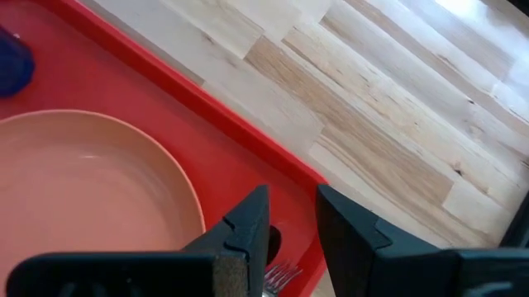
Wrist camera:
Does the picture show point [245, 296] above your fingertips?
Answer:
No.
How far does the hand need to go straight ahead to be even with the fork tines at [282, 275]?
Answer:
Approx. 12.4 cm.
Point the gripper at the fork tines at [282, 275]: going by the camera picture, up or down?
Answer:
Down.
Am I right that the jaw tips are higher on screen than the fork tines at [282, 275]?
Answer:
Yes.
